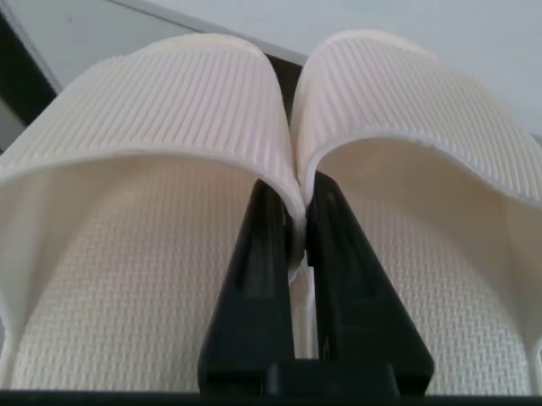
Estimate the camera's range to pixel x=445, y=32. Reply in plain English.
32.4cm or so.
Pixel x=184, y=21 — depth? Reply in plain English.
I'd say 33.4cm.
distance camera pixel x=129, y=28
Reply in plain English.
33.8cm or so.
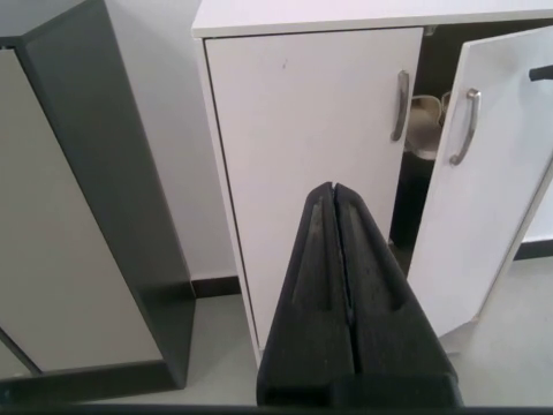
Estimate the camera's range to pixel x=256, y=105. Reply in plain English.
44.2cm or so.
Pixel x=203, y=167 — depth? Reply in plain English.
I'd say 79.9cm.
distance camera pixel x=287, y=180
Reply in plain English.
51.0cm or so.
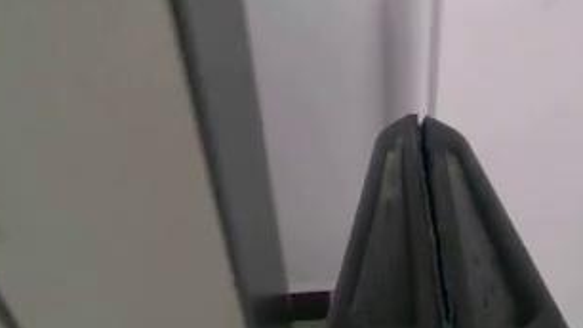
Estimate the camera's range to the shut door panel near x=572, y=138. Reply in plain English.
50.5cm or so.
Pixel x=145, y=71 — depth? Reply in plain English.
I'd say 48.1cm.
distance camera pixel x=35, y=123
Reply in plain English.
51.3cm or so.
